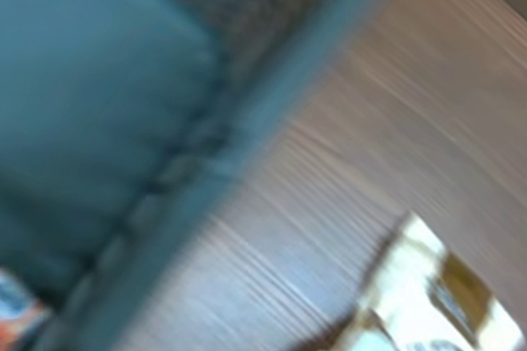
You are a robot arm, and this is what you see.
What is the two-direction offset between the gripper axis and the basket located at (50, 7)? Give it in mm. 174 millimeters to the left, 37 millimeters down
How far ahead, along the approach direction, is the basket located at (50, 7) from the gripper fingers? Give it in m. 0.376 meters
